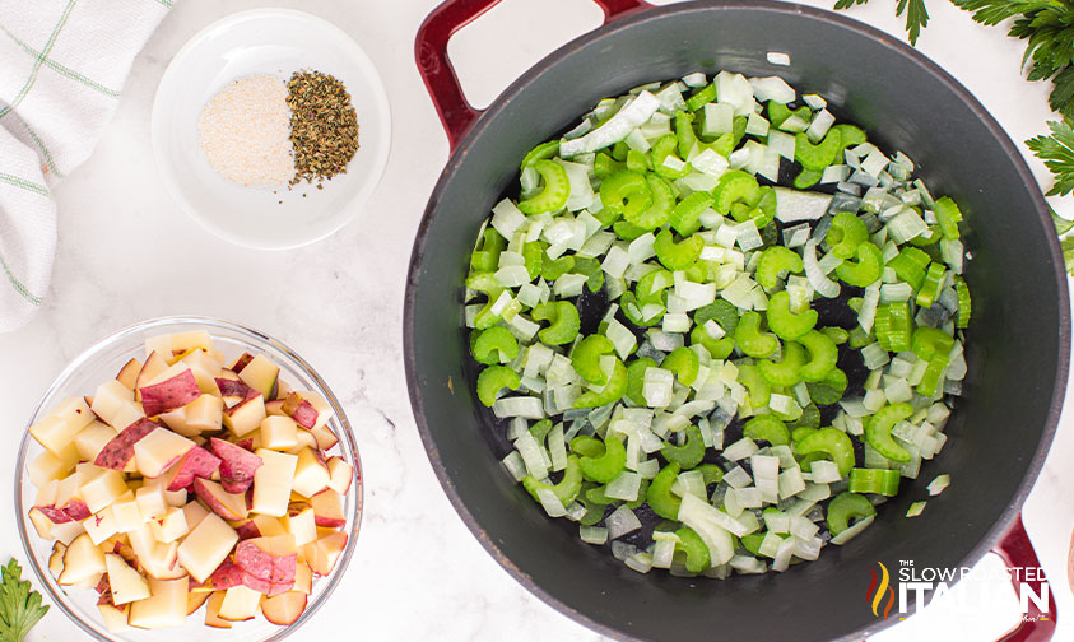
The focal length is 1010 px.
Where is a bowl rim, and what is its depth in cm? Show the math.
Pixel: (162, 122)
Edges: (149, 128), (389, 128)
Apparent size = 389 - 149 = 240 px
True size ≈ 11.5 cm
Distance from the camera = focal length * true size / apparent size = 1010 * 11.5 / 240 = 48.4 cm
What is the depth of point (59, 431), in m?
0.440
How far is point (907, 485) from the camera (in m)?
0.475
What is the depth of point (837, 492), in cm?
47.6
